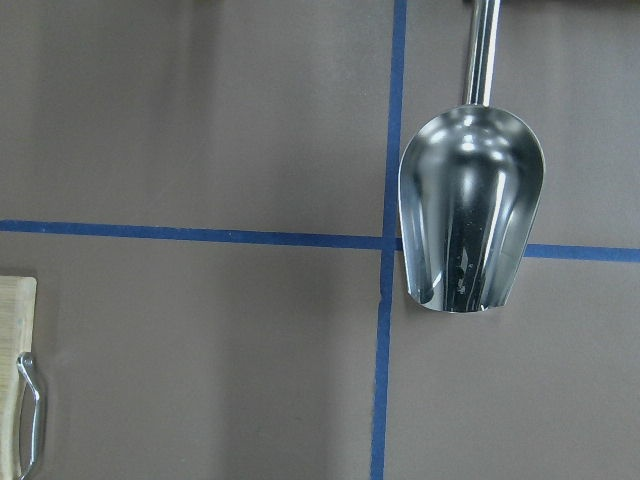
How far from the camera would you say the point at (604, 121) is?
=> Estimated at 34.9 cm.
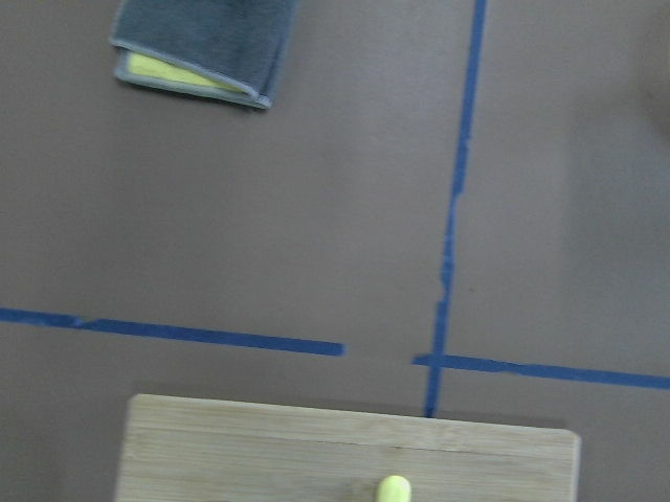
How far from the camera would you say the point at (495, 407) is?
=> Estimated at 37.6 cm.
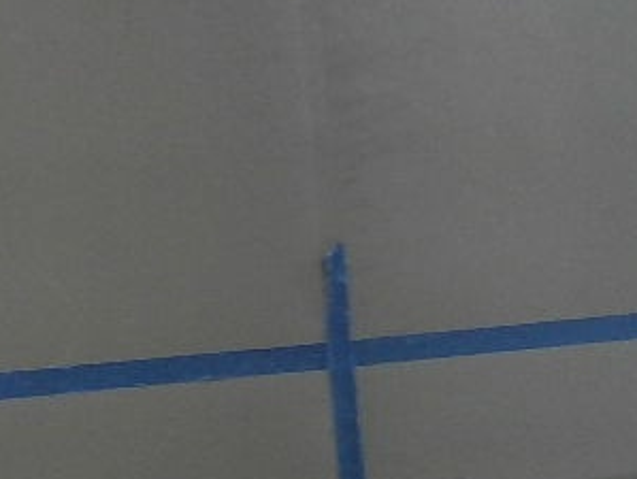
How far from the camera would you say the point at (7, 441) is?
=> Estimated at 33.6 cm.
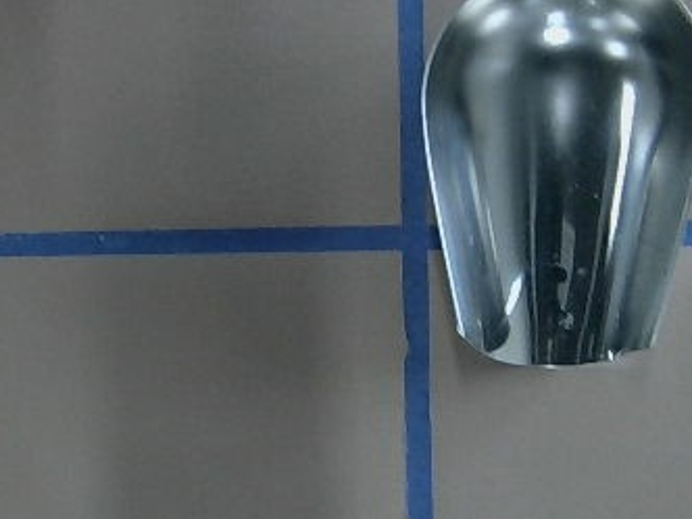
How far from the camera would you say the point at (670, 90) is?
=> Estimated at 33.7 cm.
